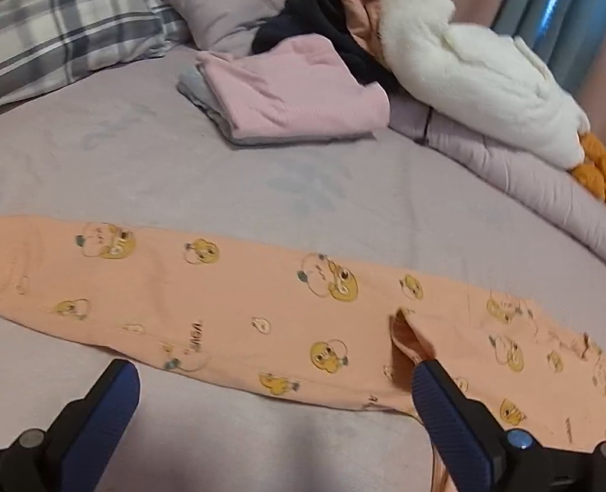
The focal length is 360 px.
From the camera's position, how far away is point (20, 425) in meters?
0.131

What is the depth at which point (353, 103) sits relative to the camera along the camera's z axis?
463 millimetres

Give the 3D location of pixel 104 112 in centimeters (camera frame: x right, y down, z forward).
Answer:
(-24.6, -17.2, 38.5)

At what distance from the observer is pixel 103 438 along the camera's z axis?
75 millimetres

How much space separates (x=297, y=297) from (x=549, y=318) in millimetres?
302

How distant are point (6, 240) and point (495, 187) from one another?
2.241 ft

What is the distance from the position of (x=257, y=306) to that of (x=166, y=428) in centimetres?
10.5

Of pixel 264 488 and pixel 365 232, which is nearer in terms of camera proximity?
pixel 264 488

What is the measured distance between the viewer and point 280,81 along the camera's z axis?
0.428 m

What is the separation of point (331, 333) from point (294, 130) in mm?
254

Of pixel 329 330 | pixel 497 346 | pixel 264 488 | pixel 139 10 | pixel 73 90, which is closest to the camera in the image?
pixel 264 488

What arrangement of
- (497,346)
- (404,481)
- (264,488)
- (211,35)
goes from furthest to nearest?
(211,35) > (497,346) > (404,481) > (264,488)

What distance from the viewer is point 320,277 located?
283 millimetres

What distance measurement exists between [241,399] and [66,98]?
1.506ft

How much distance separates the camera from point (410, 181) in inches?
18.48

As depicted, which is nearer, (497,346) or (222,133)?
(497,346)

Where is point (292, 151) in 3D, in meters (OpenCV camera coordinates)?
(-0.012, -0.114, 0.427)

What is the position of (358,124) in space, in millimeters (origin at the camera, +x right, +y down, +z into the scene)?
(77, -166, 470)

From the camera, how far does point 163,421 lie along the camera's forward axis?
0.548 feet

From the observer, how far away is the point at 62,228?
0.758 feet

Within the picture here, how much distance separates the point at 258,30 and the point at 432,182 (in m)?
0.405

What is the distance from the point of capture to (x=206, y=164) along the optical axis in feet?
1.169

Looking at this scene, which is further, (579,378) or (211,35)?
(211,35)
